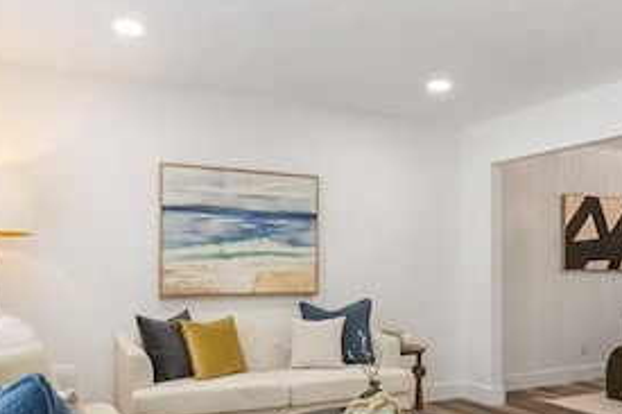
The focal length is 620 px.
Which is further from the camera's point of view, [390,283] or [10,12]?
[390,283]

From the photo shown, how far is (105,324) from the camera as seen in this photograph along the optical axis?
4.10m

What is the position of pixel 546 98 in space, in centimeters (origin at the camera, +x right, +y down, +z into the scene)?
(178, -79, 478)

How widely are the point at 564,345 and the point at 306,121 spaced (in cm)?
355

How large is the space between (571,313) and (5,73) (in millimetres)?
5487

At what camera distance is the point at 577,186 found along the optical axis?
6.46 meters

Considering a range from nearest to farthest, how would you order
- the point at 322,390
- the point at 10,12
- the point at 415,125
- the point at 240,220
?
the point at 10,12 → the point at 322,390 → the point at 240,220 → the point at 415,125

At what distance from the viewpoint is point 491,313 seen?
17.2 ft

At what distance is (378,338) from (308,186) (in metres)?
1.32

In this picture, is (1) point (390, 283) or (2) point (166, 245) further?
(1) point (390, 283)

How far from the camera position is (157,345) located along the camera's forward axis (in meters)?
3.84

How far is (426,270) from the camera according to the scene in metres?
5.41

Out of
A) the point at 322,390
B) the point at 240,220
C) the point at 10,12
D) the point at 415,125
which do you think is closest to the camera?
the point at 10,12

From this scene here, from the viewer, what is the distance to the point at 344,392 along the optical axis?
155 inches

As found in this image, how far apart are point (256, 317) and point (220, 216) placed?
796mm

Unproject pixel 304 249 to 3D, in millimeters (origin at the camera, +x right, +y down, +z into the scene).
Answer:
(-53, 356, 4819)

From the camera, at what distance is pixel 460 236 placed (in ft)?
18.5

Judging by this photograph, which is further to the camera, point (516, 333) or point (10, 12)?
point (516, 333)

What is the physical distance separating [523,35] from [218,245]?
7.95 ft

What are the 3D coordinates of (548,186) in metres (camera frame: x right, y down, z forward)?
(2.38, -0.17, 6.26)

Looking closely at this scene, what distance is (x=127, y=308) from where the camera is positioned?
4.19 m

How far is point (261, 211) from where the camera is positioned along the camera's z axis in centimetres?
469

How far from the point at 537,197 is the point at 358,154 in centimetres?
212
